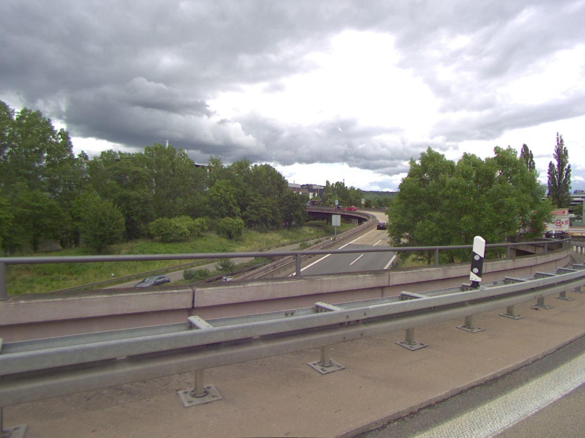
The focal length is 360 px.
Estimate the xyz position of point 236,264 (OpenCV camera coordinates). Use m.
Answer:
(-7.52, 5.84, 47.67)

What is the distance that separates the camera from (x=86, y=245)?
56.7 m

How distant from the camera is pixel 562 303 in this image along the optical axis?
6857 millimetres

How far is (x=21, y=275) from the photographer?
3888 cm

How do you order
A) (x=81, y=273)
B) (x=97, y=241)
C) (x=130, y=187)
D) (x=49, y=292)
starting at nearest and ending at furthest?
(x=49, y=292) < (x=81, y=273) < (x=97, y=241) < (x=130, y=187)

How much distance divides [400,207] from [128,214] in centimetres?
5733

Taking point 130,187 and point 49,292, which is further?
point 130,187

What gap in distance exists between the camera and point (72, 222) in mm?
58265

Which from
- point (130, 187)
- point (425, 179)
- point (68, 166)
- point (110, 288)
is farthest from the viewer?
point (130, 187)

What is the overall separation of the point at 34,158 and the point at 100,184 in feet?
46.5

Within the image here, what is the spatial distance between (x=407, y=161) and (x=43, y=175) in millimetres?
58560

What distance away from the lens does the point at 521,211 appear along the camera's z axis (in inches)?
698

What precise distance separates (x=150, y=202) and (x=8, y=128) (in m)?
25.5

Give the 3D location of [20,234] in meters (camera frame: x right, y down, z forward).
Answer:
(-34.64, 1.89, 44.95)

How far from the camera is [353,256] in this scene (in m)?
40.0

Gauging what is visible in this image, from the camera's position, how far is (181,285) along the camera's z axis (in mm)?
38121

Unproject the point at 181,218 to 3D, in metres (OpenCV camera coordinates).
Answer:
(-23.95, -0.16, 77.01)

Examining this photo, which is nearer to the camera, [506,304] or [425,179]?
[506,304]

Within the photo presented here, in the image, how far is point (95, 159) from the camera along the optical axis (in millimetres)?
67638

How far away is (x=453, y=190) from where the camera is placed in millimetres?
17313

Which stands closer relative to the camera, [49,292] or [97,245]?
[49,292]

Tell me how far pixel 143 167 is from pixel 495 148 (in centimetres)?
7154

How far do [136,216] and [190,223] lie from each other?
36.9ft
